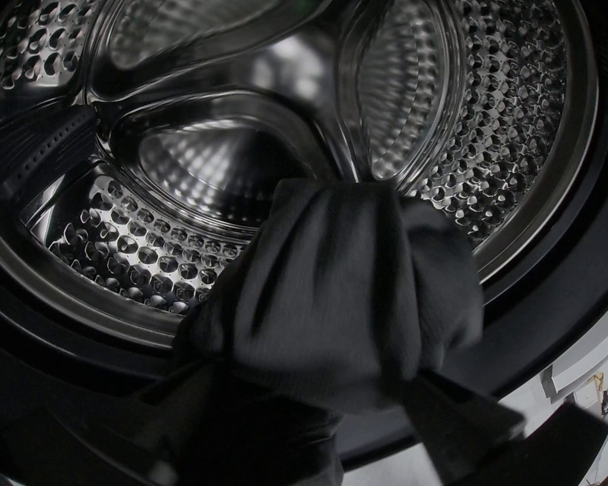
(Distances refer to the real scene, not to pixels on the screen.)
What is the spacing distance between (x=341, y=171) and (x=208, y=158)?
19.3 cm

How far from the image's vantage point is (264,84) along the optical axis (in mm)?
182

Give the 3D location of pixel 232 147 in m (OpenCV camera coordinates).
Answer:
(-0.094, -0.128, 0.233)

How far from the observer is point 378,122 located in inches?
9.50

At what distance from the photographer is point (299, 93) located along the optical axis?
0.196m

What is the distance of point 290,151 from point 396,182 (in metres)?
0.183

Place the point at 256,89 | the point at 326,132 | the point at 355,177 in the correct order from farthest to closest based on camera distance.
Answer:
the point at 355,177
the point at 326,132
the point at 256,89

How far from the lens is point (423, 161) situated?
0.270 m

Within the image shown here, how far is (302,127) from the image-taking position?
22.9 cm

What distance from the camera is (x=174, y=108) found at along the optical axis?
0.581ft

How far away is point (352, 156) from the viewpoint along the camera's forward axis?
0.268m

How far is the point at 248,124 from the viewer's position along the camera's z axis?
21.7 centimetres

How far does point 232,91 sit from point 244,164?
98mm

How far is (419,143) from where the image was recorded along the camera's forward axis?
26.2 centimetres

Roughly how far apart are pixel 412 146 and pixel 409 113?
0.052 m

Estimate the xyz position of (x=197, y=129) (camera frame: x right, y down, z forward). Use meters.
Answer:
(-0.133, -0.146, 0.204)

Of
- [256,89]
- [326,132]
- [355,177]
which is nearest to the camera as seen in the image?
[256,89]

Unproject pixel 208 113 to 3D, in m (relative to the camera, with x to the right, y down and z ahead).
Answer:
(-0.115, -0.161, 0.194)

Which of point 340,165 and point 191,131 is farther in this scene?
point 340,165

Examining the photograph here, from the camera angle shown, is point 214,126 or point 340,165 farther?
point 340,165

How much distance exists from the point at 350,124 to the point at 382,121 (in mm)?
56

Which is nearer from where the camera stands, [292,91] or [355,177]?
[292,91]

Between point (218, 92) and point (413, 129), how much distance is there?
11.00 inches
